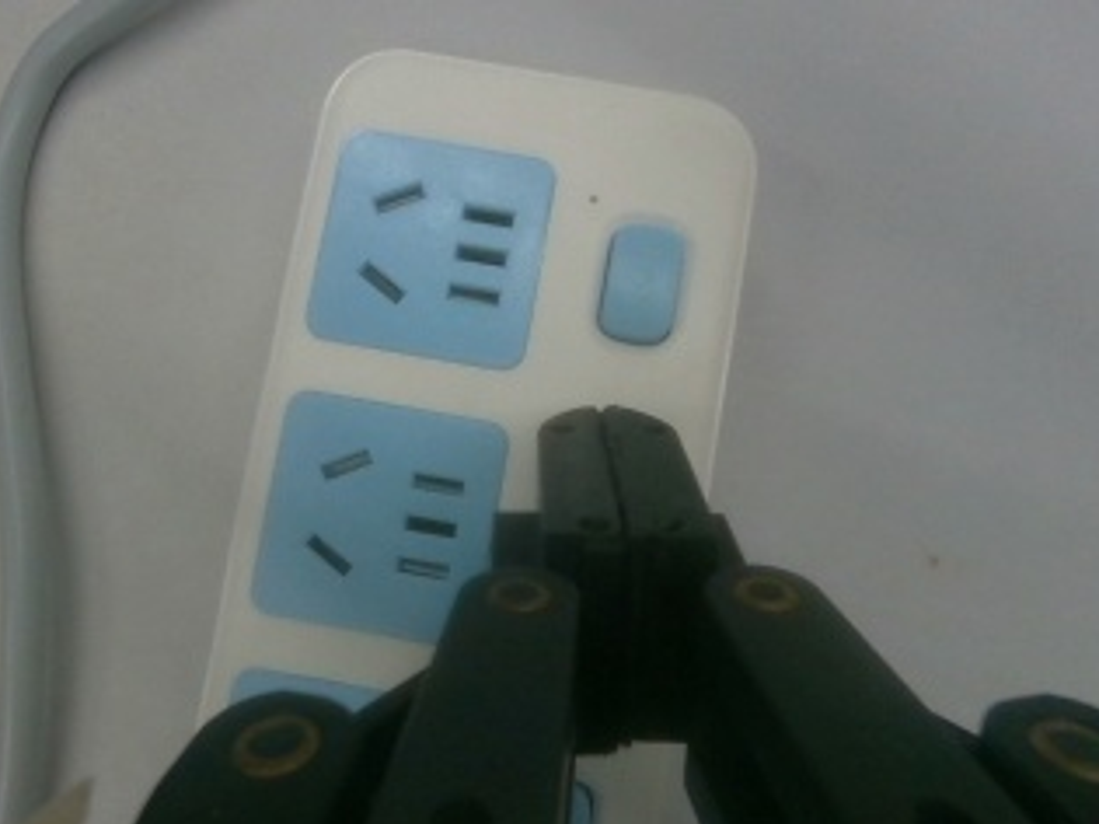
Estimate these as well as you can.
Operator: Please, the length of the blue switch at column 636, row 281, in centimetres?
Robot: 1.9 cm
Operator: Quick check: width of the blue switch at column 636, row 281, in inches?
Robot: 0.5 in
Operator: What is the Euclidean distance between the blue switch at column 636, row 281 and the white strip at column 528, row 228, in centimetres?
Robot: 1.9 cm
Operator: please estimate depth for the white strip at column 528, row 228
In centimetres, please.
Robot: 11.7 cm
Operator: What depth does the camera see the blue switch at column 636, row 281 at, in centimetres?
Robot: 11.6 cm
